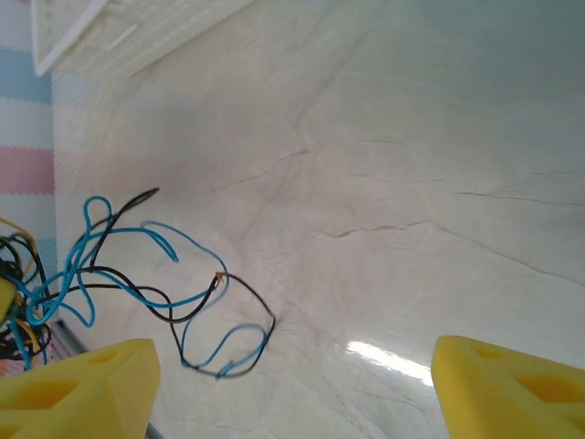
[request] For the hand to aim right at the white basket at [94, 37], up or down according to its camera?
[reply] up
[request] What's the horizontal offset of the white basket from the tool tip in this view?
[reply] left by 13.9 cm
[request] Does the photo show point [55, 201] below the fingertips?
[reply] no
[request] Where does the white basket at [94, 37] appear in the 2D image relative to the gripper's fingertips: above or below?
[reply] above
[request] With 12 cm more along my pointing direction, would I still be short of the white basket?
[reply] yes
